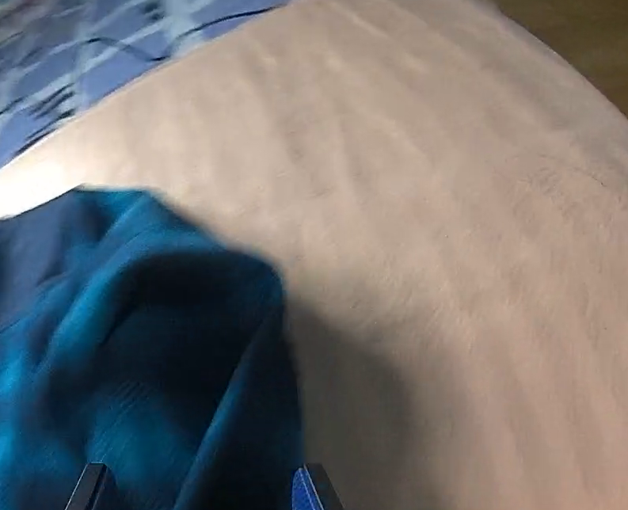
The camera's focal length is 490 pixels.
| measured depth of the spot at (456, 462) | 157 millimeters |
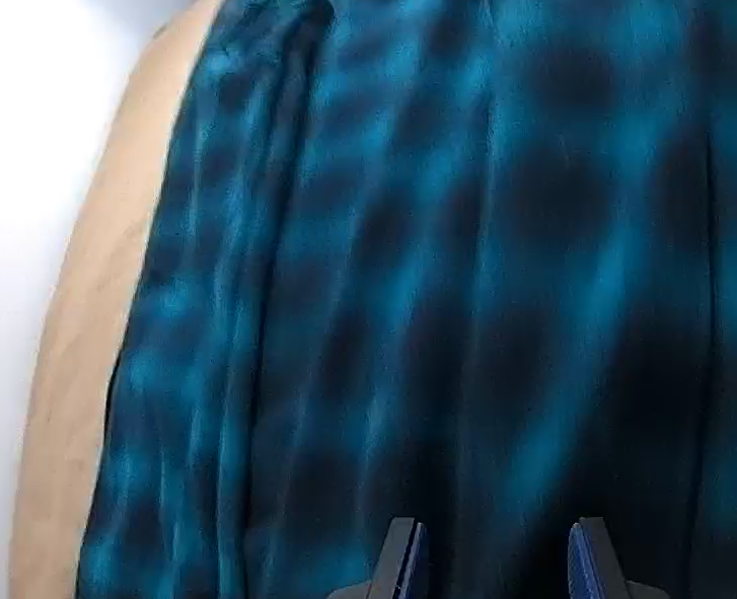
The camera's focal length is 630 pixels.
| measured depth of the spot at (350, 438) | 229 millimeters |
